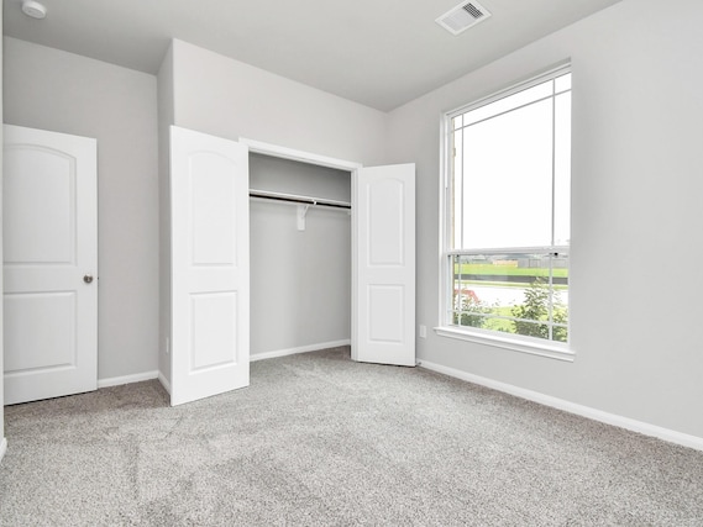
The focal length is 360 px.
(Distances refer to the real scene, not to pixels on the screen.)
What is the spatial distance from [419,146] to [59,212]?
3223 millimetres

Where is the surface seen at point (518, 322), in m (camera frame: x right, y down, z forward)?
(1.39, 0.49, 2.98)

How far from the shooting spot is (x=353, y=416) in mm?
2439

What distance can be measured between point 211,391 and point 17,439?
1.10 meters

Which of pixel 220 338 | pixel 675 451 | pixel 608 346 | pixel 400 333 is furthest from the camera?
pixel 400 333

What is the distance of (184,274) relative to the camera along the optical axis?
8.79 ft

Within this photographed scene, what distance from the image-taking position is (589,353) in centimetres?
246

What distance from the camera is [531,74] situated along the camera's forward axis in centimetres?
282

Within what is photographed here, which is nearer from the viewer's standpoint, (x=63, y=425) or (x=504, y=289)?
(x=63, y=425)

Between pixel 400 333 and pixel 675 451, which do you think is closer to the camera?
pixel 675 451

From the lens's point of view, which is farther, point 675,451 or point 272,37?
point 272,37

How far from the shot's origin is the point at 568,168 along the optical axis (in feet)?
8.68

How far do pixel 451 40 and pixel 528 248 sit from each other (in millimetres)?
1728

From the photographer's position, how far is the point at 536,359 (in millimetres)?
2719

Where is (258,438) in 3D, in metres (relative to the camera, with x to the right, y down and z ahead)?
(-0.55, 1.04, 2.13)

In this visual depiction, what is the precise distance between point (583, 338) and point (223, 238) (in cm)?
277

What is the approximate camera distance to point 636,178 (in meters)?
2.27

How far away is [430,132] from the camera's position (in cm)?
361

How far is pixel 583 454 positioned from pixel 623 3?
279cm

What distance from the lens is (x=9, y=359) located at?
8.71 feet

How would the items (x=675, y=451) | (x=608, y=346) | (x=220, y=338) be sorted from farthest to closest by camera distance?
(x=220, y=338) → (x=608, y=346) → (x=675, y=451)

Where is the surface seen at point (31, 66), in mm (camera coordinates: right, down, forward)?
(-2472, -1528, 2810)

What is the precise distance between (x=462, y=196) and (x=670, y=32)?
67.7 inches
